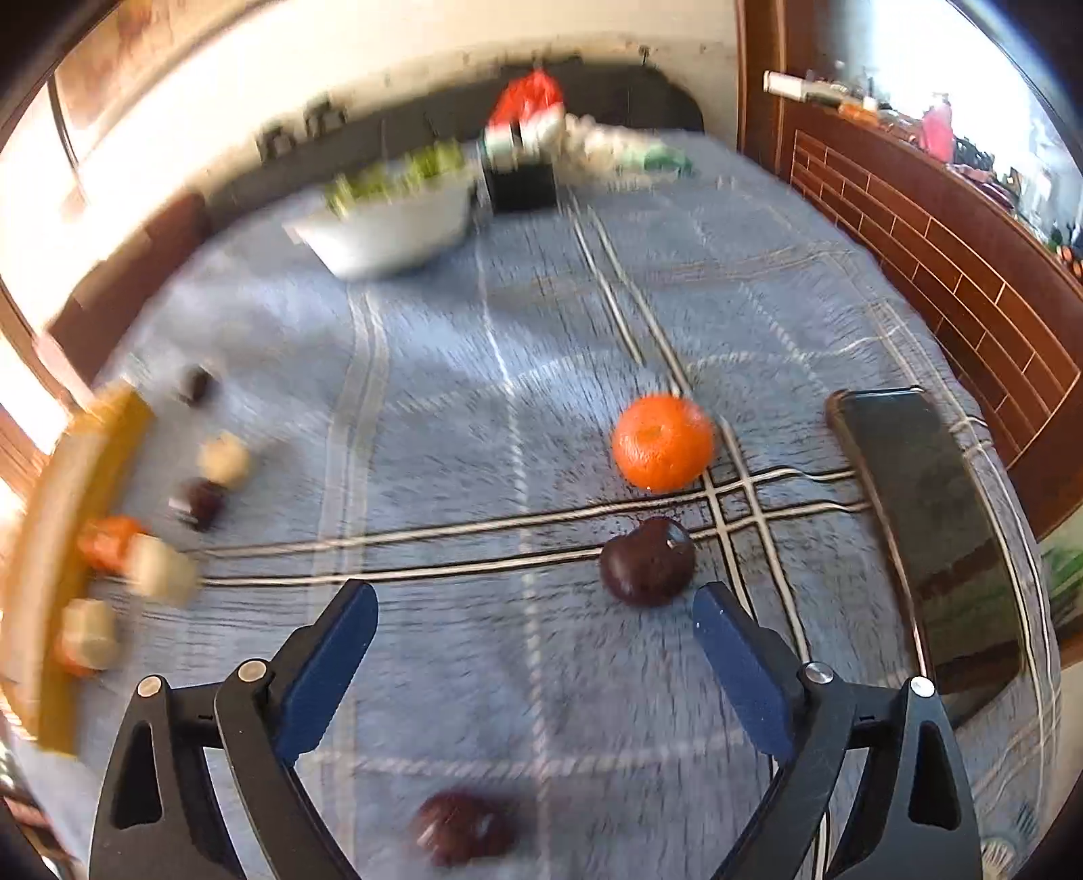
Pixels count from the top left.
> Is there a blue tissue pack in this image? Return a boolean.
False
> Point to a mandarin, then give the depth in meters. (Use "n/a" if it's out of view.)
(664, 441), 0.135 m
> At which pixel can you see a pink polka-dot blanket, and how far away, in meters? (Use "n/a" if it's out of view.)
n/a
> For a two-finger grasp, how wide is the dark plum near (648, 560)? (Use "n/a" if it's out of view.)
0.031 m wide.
